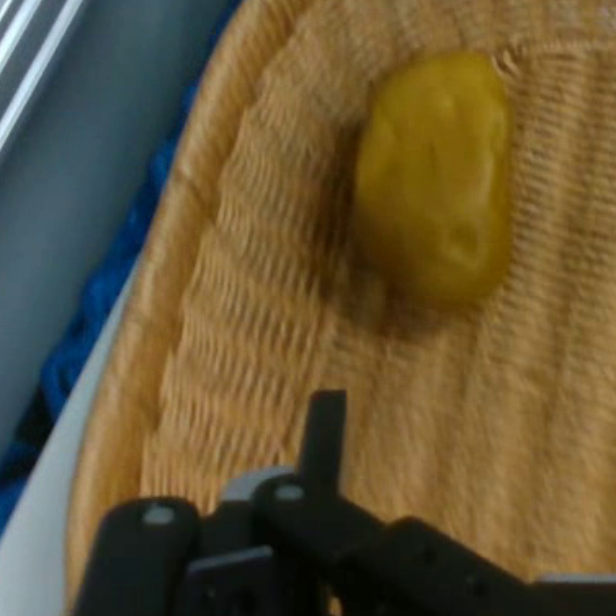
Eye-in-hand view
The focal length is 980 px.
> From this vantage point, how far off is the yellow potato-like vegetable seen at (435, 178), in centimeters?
33.3
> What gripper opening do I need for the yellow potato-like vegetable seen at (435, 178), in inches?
2.1
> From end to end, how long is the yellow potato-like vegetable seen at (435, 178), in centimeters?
9.0
